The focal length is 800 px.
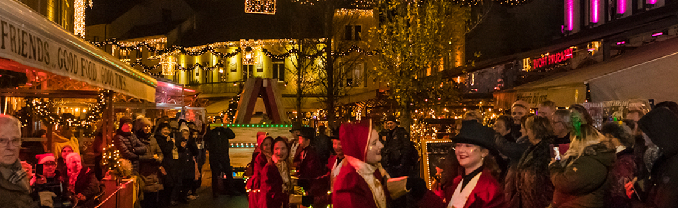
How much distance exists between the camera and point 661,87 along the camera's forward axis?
12124mm

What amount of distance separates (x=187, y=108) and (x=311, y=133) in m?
14.2

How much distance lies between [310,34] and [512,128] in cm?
2679

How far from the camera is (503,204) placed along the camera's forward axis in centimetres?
482

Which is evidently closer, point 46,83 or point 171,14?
point 46,83

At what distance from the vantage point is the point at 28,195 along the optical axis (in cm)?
470

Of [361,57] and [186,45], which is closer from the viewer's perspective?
[361,57]

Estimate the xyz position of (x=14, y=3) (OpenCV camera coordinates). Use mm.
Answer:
(-2489, -781, 6394)

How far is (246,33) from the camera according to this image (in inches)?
2246

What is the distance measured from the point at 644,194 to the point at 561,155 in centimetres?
128

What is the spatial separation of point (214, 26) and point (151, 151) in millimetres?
48797

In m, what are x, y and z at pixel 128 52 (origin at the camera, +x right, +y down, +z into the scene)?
(-14.96, -3.71, 58.61)

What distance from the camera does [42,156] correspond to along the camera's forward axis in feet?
26.7

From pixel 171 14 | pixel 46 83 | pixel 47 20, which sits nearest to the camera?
pixel 47 20

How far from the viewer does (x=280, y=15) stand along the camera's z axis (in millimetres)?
53150

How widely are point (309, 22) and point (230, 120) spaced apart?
10871 millimetres

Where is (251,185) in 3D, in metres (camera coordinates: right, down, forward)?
(-1.06, 1.00, 9.95)

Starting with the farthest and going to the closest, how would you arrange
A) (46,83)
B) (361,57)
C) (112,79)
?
(361,57) → (46,83) → (112,79)

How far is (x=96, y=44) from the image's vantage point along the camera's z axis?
53331 millimetres

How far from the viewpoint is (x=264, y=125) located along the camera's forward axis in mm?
18246

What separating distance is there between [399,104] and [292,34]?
2009 centimetres

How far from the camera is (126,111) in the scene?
26426mm

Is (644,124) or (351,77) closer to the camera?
(644,124)
